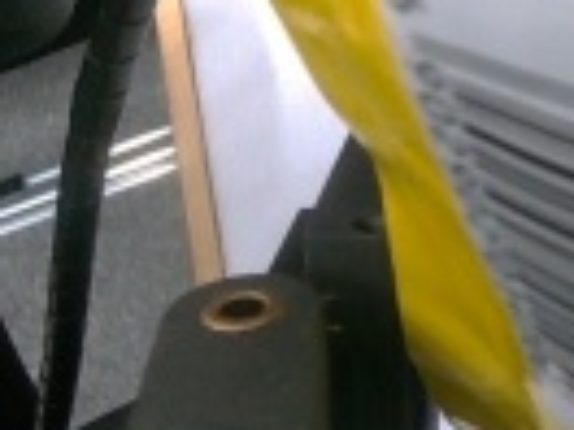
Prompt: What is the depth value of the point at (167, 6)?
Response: Around 314 mm

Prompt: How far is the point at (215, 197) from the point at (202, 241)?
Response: Around 13 mm

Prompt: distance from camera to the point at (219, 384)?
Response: Around 73 mm

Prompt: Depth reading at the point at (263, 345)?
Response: Around 76 mm

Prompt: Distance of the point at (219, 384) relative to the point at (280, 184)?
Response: Around 175 mm

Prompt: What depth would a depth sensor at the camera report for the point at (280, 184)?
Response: Around 247 mm

